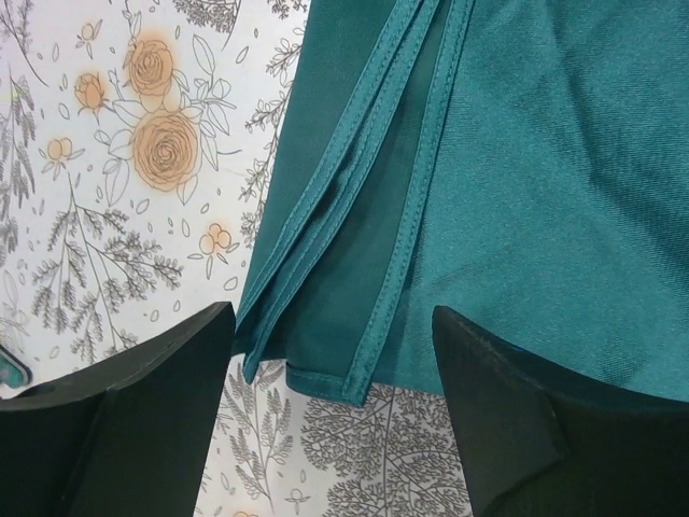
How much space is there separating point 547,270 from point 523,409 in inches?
3.74

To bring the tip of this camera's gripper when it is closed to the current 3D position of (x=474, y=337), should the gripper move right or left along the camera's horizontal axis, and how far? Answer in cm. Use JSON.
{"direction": "right", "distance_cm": 3.7}

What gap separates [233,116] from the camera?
0.195m

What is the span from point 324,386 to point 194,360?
0.246 feet

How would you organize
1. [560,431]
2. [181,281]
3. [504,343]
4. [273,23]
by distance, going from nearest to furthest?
[560,431] < [504,343] < [273,23] < [181,281]

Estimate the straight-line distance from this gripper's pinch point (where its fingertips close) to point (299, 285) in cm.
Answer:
3.0

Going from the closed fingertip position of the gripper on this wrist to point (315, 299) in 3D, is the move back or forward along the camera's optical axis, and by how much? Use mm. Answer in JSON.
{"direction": "forward", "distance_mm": 30}

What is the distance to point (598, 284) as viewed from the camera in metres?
0.154

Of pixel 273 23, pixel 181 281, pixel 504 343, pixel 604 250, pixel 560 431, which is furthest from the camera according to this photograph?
pixel 181 281

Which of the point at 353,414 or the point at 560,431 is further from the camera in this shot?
the point at 353,414

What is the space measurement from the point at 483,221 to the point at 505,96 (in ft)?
0.154

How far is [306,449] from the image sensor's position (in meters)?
0.200

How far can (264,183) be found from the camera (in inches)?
7.61

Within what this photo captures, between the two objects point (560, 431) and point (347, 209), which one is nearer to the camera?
point (560, 431)

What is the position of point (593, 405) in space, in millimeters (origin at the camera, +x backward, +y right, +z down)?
(-62, 38, 21)

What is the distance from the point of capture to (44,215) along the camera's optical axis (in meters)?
0.234

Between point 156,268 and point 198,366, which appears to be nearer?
point 198,366

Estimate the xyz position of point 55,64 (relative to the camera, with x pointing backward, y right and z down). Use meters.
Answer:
(-0.222, -0.149, -0.105)

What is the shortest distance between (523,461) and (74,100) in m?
0.256

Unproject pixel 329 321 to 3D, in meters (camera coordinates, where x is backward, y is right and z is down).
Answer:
(-0.177, -0.003, 0.025)

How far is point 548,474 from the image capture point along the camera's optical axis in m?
0.069

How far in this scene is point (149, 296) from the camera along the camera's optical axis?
218mm

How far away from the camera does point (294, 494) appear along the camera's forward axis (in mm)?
204

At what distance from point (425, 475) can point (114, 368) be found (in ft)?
0.487

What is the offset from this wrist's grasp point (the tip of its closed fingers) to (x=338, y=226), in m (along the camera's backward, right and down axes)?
(-0.022, 0.002, -0.032)

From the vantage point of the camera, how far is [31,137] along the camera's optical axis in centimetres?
23.2

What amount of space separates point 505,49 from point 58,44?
8.75 inches
